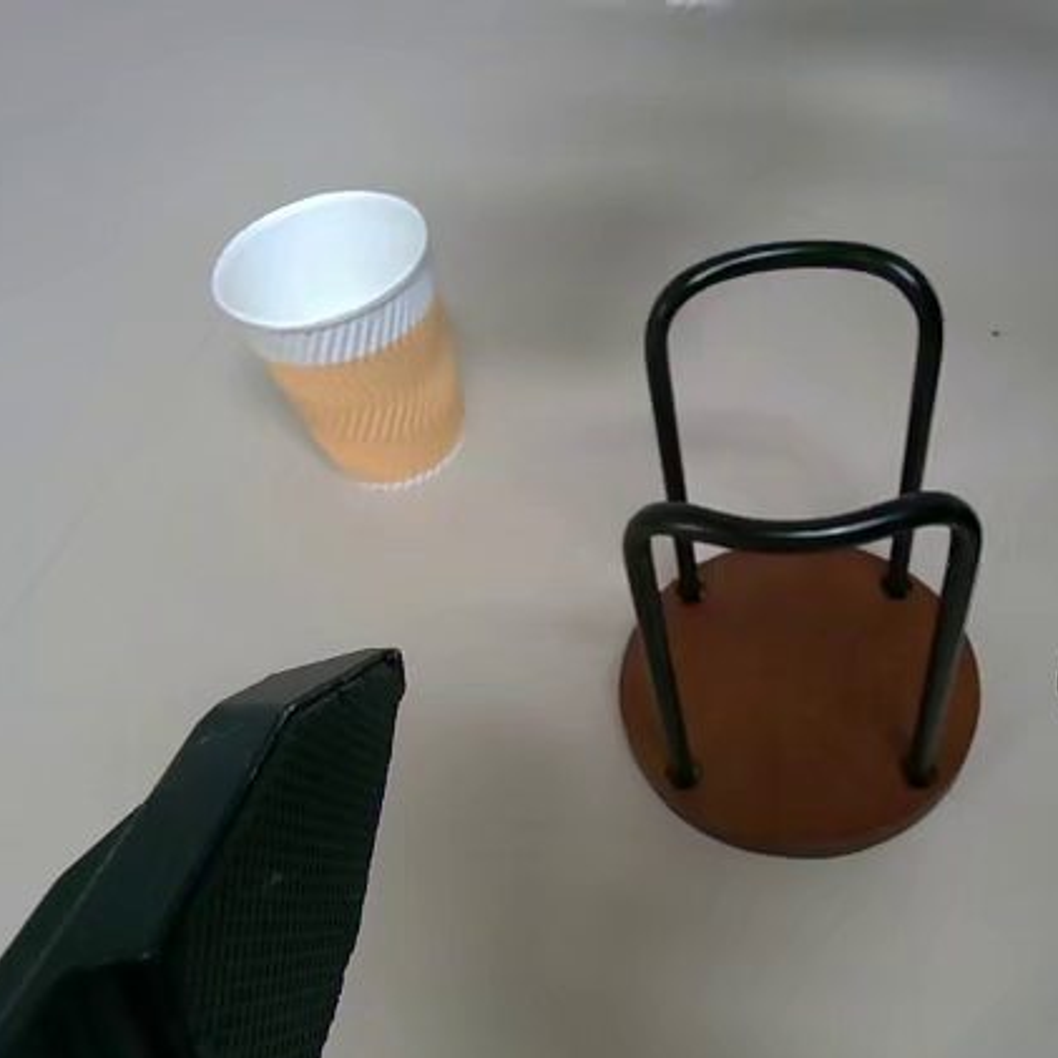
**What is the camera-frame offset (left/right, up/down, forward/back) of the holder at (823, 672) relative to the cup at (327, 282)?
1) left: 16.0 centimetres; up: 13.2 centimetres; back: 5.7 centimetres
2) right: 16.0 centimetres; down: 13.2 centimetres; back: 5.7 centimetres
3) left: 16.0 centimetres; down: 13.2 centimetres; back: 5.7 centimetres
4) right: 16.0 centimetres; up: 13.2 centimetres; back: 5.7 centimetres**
2

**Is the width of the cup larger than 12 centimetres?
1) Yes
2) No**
2

